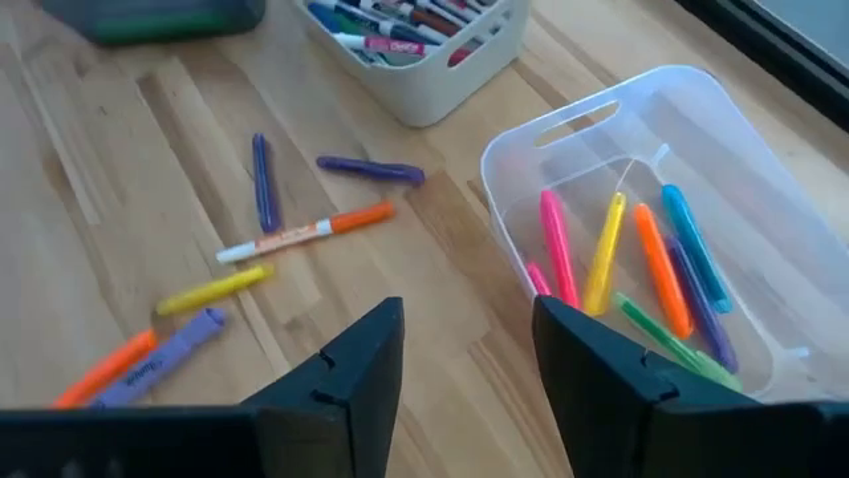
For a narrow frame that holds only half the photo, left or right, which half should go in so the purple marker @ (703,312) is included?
Right
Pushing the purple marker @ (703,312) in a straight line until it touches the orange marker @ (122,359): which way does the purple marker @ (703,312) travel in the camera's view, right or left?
Left
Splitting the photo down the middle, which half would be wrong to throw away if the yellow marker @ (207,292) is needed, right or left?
Left
